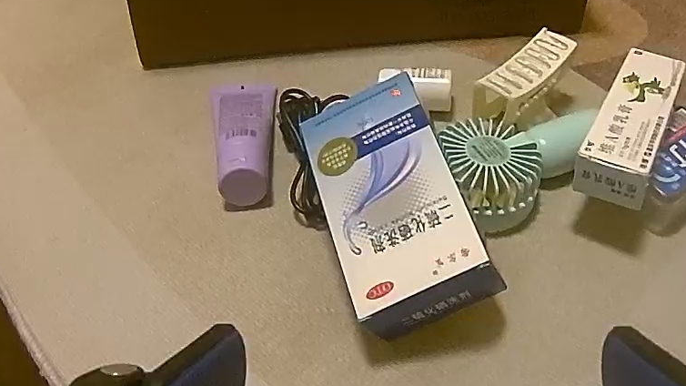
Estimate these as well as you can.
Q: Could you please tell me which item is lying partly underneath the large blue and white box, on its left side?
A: A black cable
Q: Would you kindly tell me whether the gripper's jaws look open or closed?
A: Open
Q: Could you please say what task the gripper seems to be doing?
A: It seems to be getting ready to pick up or sort small items on a light surface.
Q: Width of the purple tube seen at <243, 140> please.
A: roughly 3.4 cm
